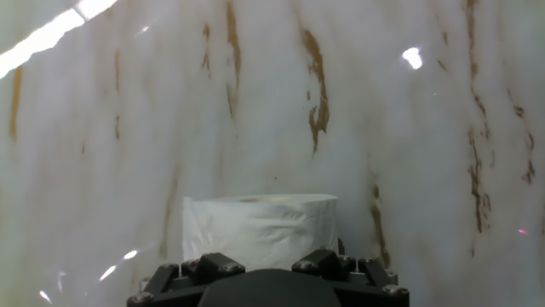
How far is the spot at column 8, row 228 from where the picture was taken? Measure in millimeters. 348
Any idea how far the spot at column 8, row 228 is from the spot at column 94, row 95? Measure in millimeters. 143
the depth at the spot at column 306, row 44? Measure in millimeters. 342
